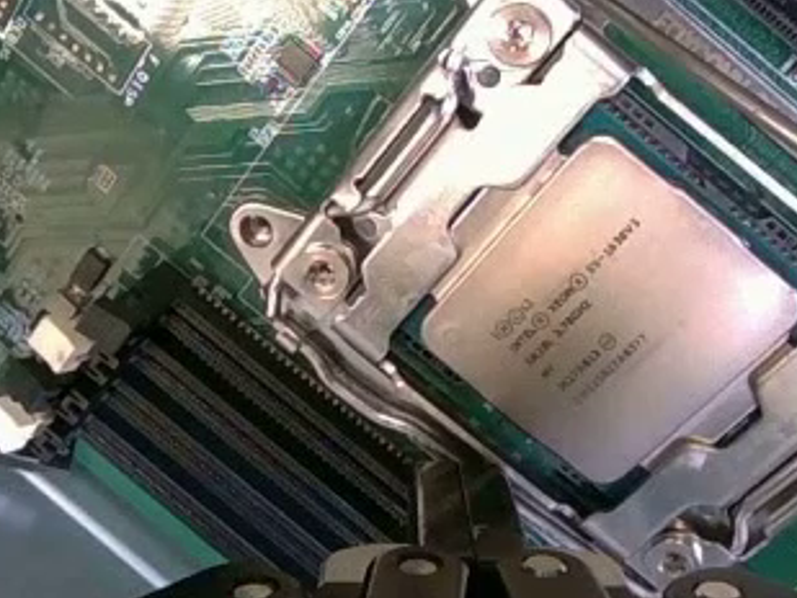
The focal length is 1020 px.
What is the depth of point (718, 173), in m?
0.14
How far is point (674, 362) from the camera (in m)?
0.14
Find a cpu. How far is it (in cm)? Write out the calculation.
Position in the image: (635, 310)
Edge pixels: (513, 420), (703, 209)
Apparent span = √((703 − 513)² + (420 − 209)²) = 284 px
Actual span ≈ 4.2 cm
Depth = focal length × actual span ÷ apparent span = 1020 × 4.2 ÷ 284 = 15.1 cm
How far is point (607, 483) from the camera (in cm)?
15.2
